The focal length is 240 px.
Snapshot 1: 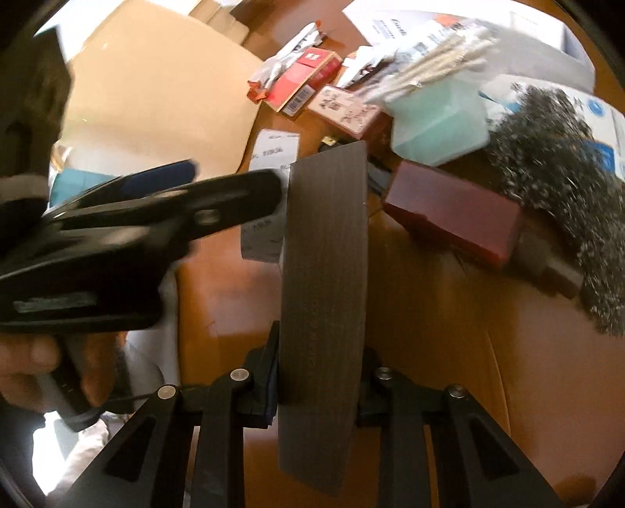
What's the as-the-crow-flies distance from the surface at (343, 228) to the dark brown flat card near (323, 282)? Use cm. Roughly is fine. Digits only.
2
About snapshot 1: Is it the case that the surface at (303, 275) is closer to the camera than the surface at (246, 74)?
Yes.
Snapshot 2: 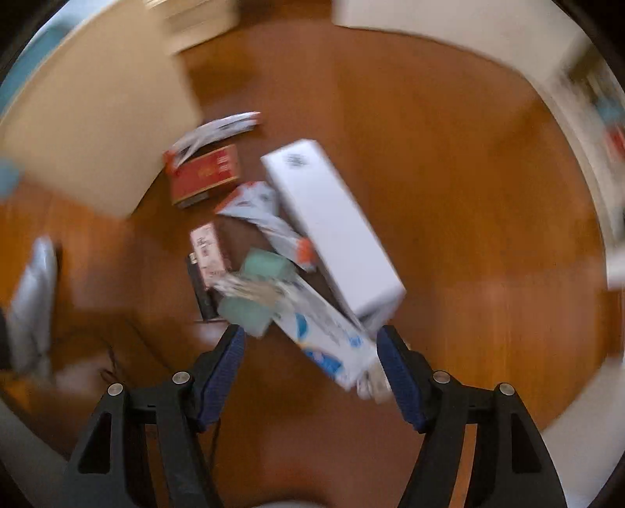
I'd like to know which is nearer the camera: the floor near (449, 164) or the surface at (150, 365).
surface at (150, 365)
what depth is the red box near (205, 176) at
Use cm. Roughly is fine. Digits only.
26
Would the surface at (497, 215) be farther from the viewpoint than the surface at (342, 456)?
Yes.
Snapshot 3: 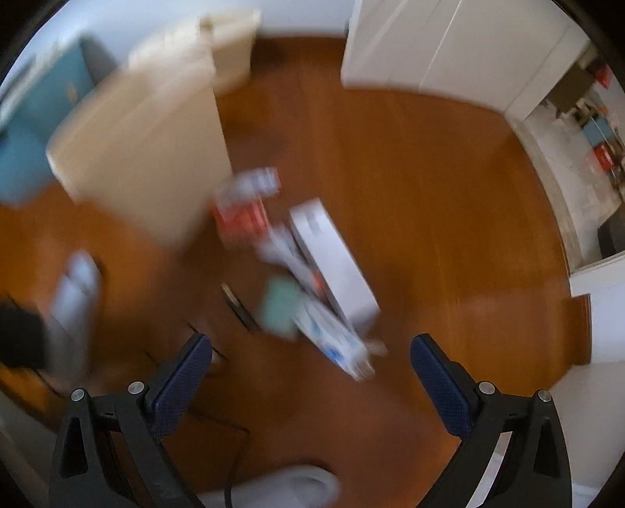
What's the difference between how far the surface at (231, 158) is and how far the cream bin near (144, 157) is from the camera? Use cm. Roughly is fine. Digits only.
24
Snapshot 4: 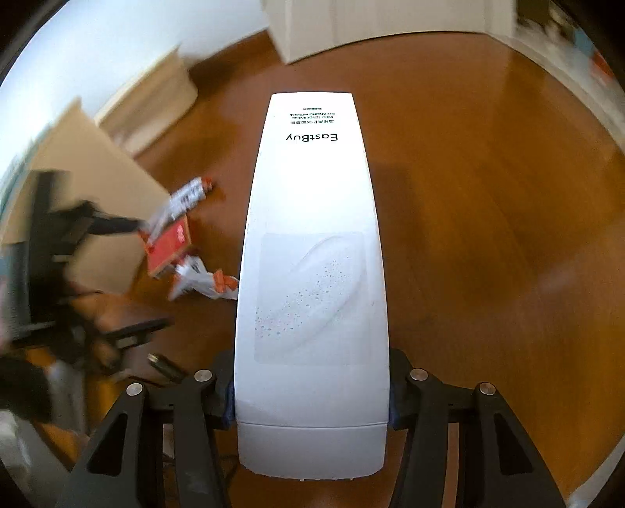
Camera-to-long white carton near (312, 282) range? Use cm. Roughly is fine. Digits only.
8
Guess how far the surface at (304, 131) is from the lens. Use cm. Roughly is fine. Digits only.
11
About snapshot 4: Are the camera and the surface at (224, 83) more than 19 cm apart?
Yes.
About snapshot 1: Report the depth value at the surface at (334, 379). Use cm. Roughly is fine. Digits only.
7
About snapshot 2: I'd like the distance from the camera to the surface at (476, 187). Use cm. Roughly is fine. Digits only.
28
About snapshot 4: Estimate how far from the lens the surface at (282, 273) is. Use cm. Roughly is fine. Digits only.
8
